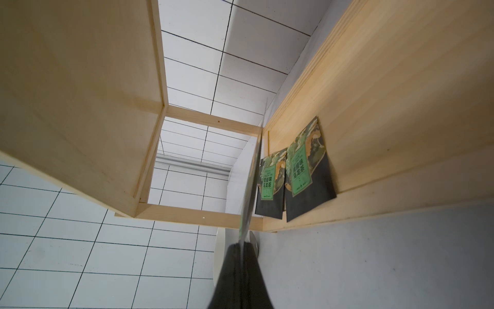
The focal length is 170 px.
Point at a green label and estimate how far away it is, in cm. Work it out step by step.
Location: (301, 175)
Endpoints: (298, 149), (302, 190)
Span in pixels = sqrt((302 - 298)**2 + (190 - 149)**2) = 41 px
Actual span ~ 4.7 cm
Distance = focal length * actual span / span in pixels = 170 * 4.7 / 41 = 19.5 cm
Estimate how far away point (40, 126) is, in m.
0.081
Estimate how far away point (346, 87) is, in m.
0.161
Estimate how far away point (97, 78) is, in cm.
11.3
